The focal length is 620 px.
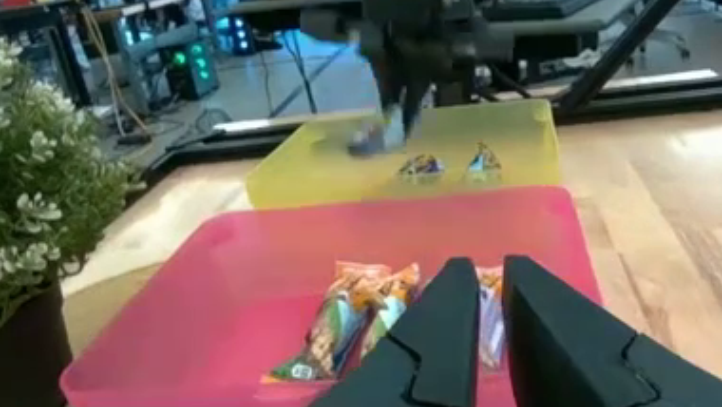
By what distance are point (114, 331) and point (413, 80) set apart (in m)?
0.299

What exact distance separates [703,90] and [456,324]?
74.6cm

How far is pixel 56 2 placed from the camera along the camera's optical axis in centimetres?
371.9

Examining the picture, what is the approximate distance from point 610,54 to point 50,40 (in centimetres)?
381.4

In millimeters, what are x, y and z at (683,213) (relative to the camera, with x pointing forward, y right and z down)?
(473, 261, 9)

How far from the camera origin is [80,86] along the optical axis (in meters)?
3.891

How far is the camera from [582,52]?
98.8 cm

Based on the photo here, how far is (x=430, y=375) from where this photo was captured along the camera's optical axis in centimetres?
6.5

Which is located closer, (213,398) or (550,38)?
(213,398)

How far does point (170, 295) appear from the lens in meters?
0.396

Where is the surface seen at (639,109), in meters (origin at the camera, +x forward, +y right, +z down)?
(0.696, 0.332, -0.112)

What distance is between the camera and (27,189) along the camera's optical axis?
0.335 m

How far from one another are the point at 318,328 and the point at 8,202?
0.176m

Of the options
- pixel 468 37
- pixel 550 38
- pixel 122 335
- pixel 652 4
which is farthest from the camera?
pixel 550 38

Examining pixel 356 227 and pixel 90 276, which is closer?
pixel 356 227

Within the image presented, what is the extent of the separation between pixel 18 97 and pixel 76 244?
0.274ft

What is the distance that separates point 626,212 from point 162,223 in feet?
1.494

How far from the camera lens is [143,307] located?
37.0 cm

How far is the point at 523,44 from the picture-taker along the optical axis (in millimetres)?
1013

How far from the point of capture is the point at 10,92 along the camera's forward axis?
1.112 ft

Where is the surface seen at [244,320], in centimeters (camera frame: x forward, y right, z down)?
(45.3, -8.1, 8.2)

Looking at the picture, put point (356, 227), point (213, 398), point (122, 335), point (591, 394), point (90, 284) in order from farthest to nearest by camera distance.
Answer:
point (90, 284) → point (356, 227) → point (122, 335) → point (213, 398) → point (591, 394)

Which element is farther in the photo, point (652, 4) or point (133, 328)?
point (652, 4)
